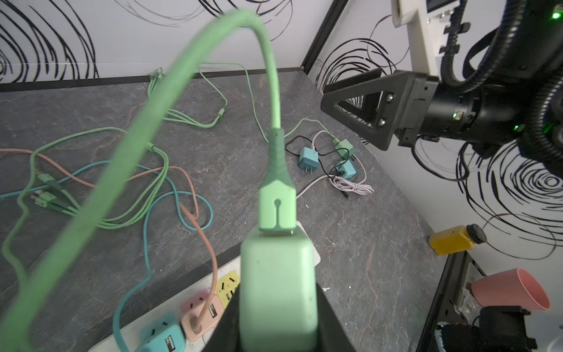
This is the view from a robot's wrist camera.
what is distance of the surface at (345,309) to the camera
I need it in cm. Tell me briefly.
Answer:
Estimated at 35.1 cm.
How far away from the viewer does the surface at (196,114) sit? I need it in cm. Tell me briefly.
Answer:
Maybe 42.3 cm.
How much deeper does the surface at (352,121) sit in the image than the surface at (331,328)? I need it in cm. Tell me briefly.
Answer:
Just about 13.8 cm.
